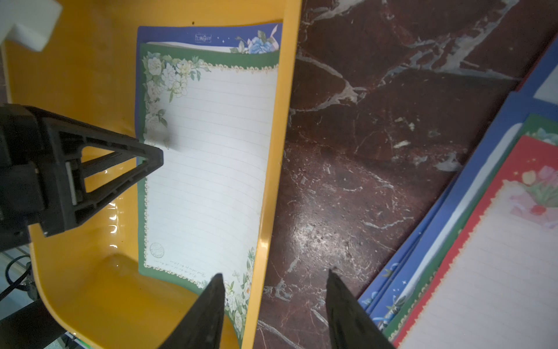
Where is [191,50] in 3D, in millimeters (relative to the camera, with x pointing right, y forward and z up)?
(-77, 183, 106)

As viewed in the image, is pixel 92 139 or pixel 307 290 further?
pixel 307 290

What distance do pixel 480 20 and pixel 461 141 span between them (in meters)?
0.073

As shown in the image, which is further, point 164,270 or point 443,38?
point 164,270

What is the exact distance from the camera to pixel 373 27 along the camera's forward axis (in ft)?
0.480

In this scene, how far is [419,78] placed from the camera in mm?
144

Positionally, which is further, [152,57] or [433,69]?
[152,57]

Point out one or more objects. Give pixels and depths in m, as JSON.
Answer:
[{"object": "bench", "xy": [393, 151], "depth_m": 0.156}]

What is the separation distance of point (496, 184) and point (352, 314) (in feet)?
0.488

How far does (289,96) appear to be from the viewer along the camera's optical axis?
0.335 feet

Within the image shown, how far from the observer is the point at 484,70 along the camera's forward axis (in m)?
0.132

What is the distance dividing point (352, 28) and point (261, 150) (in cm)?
11.4

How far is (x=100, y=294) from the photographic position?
23.3 cm

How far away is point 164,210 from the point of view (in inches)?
8.76

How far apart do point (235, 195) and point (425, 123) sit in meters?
0.167

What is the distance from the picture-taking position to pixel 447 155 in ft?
0.480

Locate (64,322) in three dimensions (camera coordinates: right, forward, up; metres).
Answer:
(-0.219, 0.204, -0.147)

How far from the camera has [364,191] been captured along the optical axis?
16.8 cm
